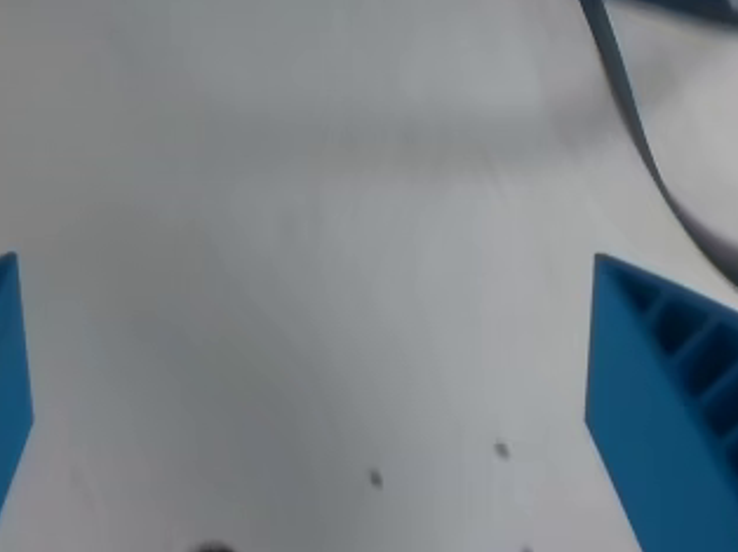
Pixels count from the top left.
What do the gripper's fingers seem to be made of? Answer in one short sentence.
They seem to be made of plastic.
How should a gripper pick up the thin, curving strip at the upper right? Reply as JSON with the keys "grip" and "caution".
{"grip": "pinch it gently across its narrow width", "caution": "avoid tugging, as its ends are out of view and may be attached to something"}
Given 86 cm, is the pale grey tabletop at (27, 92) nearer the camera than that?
yes
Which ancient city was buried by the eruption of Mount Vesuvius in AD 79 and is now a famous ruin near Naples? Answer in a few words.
Pompeii
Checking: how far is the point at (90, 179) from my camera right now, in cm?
35.7 cm
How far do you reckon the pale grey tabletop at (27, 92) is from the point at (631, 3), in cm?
14.7 cm
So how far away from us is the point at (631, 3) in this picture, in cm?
33.0 cm
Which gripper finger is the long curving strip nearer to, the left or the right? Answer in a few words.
The right one.
